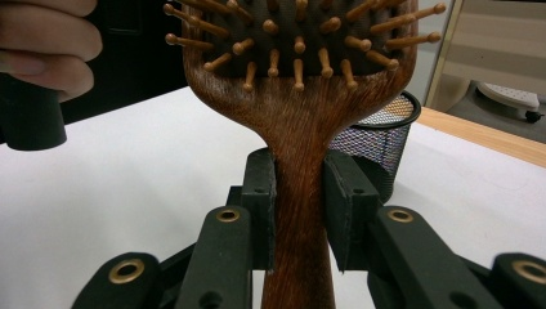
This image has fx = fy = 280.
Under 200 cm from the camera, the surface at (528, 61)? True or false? true
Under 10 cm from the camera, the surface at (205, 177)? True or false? false
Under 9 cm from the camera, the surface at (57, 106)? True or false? false
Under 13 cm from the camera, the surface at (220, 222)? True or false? true
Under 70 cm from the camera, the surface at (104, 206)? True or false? true
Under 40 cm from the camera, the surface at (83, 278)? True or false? true
